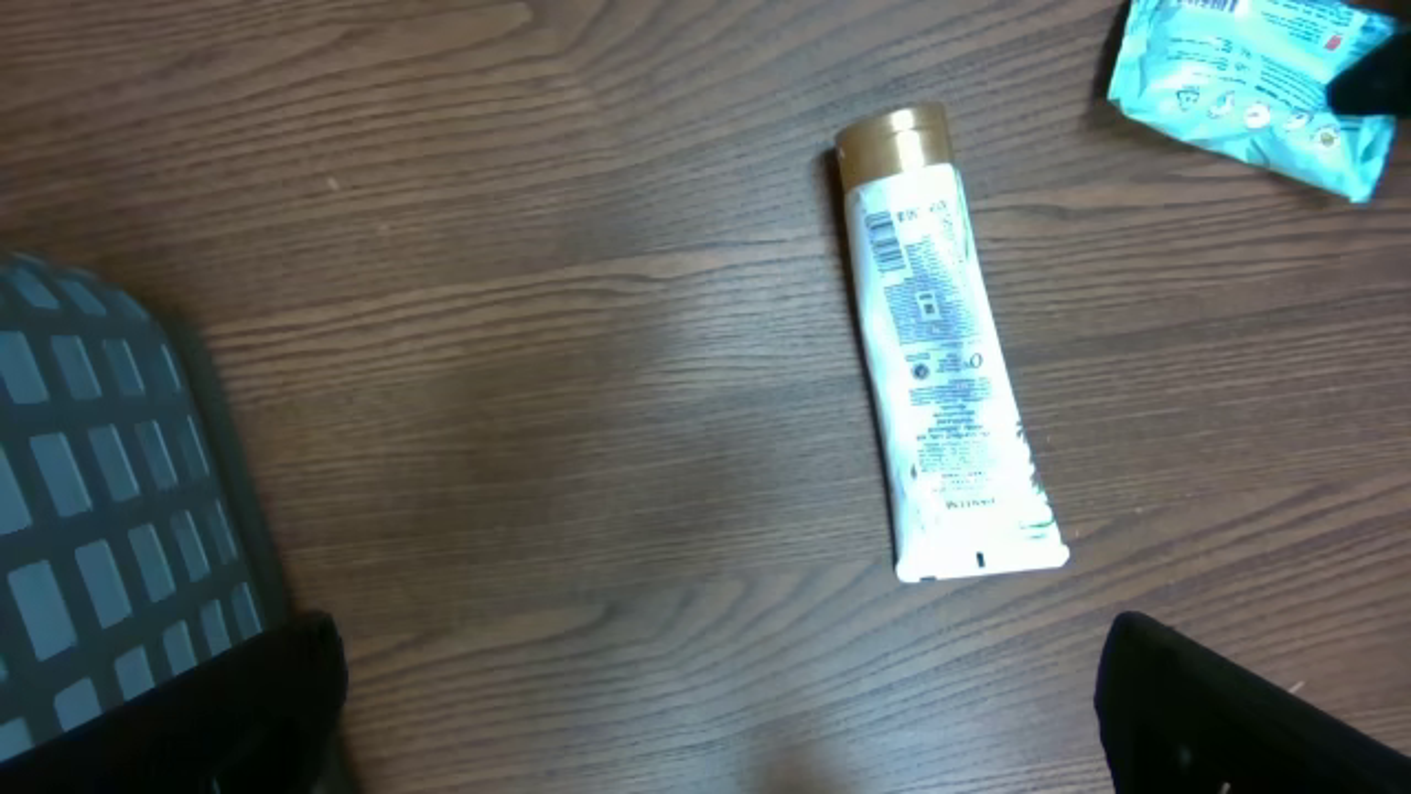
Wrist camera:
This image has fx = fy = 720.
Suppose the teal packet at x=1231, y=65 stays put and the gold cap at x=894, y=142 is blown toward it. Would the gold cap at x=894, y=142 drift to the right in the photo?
yes
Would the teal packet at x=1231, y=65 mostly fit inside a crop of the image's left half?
no
